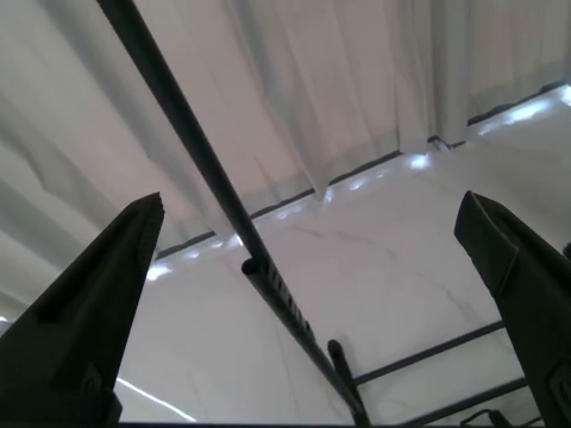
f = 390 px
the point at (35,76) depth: 0.95 m
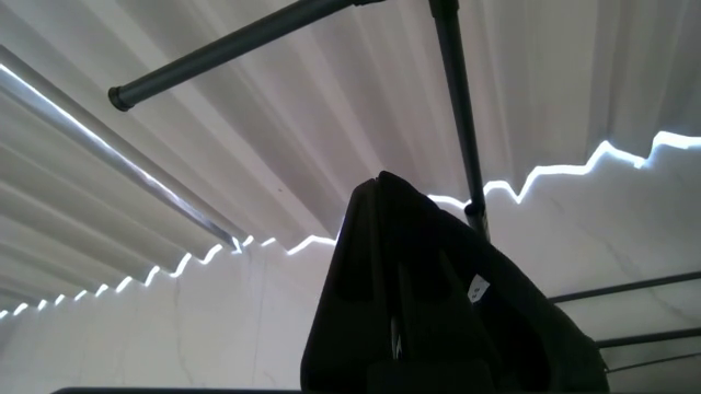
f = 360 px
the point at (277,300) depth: 1.48 m
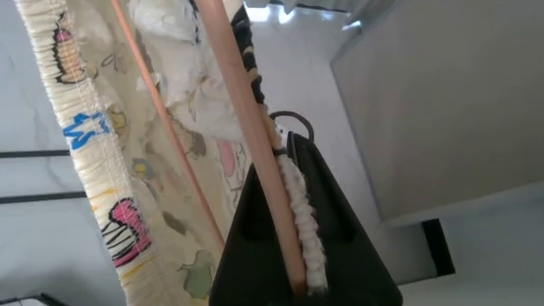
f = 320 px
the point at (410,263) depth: 1.37 m
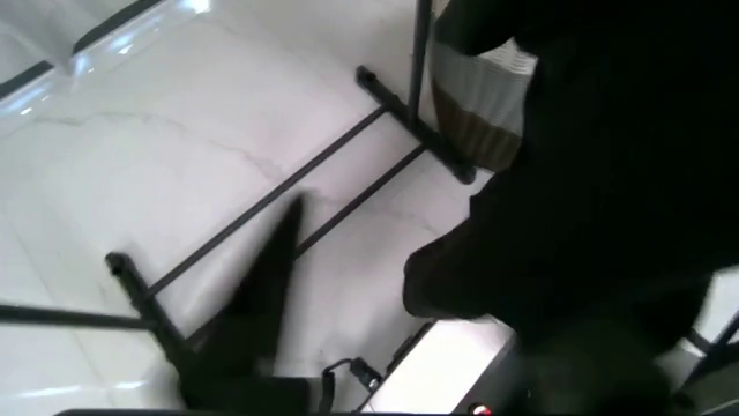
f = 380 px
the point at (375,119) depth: 0.91 m
